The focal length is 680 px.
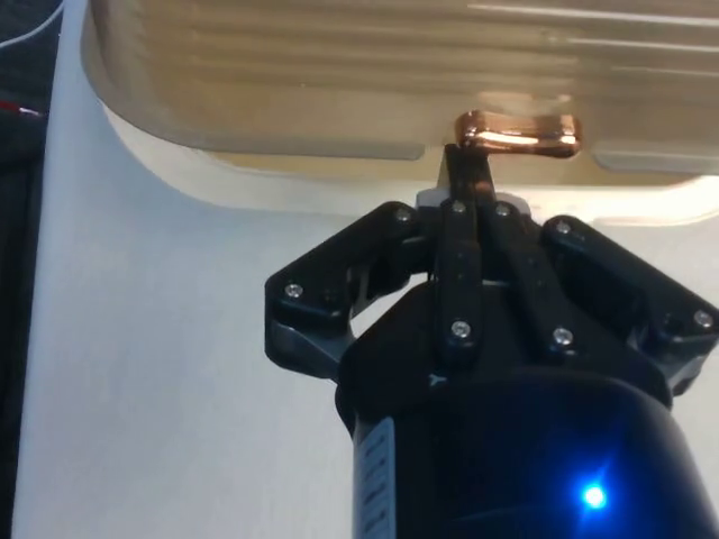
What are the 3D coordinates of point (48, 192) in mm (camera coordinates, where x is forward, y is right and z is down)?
(494, -224, -64)

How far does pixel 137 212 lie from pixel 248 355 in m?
0.134

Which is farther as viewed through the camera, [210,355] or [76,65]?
[210,355]

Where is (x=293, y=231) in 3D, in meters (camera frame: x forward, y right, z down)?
(0.500, -0.050, -0.036)

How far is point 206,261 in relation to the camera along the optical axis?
50.5 centimetres

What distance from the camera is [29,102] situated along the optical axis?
1.210 m

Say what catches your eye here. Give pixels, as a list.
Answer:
- copper-coloured handle [519, 133]

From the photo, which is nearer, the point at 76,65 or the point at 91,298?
the point at 76,65

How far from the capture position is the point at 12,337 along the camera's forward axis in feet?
4.020

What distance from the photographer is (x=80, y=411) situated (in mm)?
536

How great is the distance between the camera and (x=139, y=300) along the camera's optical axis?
51.3 centimetres

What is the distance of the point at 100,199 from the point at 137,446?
19.7cm

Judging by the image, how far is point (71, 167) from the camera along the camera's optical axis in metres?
0.486

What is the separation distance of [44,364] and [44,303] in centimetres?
4.8

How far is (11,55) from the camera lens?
1.188 m

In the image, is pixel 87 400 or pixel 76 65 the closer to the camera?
pixel 76 65

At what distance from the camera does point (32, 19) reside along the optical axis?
1174 mm

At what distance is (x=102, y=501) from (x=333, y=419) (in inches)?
7.84
